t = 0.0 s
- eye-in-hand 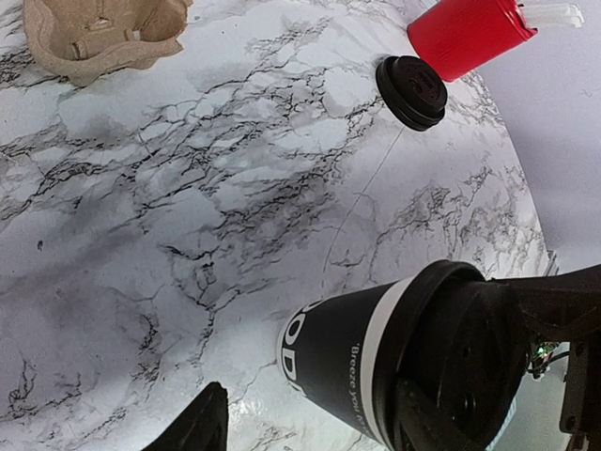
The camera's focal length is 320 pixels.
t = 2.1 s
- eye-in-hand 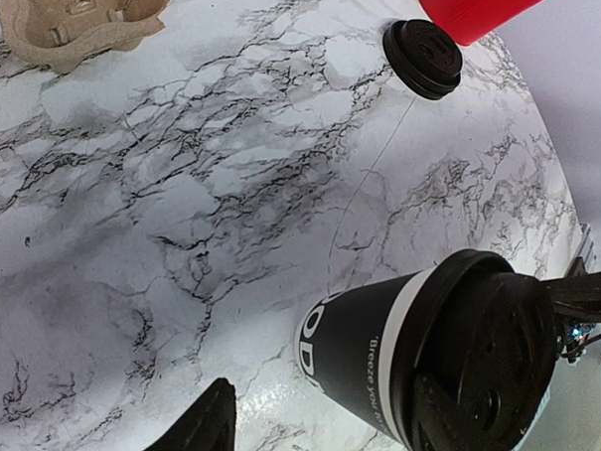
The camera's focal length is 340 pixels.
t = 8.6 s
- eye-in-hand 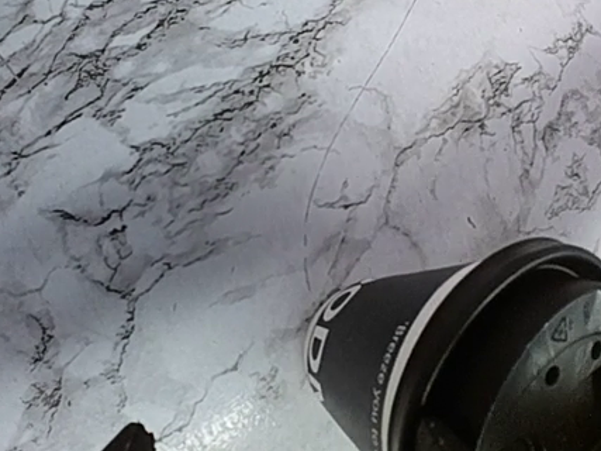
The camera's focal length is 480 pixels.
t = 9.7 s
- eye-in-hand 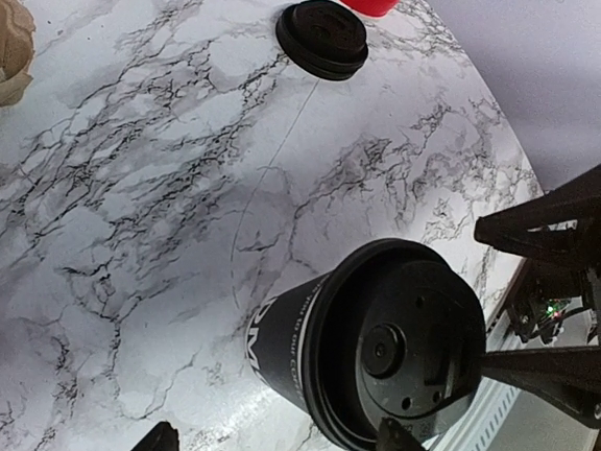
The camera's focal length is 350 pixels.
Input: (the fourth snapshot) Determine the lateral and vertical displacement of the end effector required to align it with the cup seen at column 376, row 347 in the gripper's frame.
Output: 3.4cm right, then 1.2cm up
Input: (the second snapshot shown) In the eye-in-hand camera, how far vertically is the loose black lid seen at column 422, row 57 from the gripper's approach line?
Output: 10.7cm up
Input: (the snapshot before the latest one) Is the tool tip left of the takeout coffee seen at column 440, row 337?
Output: yes
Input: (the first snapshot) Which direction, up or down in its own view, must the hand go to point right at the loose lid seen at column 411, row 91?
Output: up
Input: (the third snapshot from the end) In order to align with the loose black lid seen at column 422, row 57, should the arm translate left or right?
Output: right
